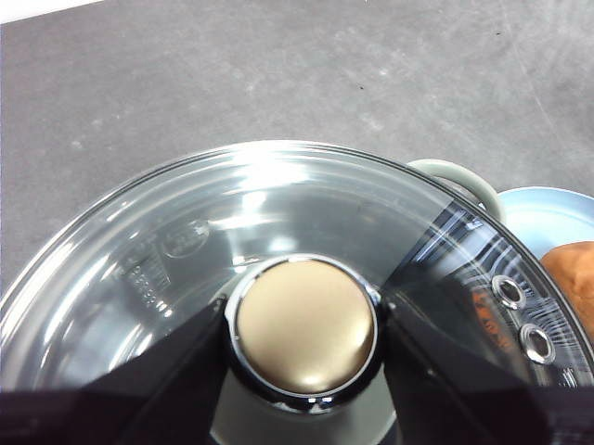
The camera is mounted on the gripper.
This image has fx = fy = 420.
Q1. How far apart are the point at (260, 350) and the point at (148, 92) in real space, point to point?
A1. 40.9 cm

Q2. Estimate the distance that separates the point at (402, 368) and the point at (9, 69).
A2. 52.4 cm

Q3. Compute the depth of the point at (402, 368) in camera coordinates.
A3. 10.2 cm

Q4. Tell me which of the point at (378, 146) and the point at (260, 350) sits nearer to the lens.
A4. The point at (260, 350)

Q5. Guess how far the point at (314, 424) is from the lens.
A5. 11.7 cm

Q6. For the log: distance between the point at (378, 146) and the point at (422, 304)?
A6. 24.7 cm

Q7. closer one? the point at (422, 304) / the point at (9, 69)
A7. The point at (422, 304)

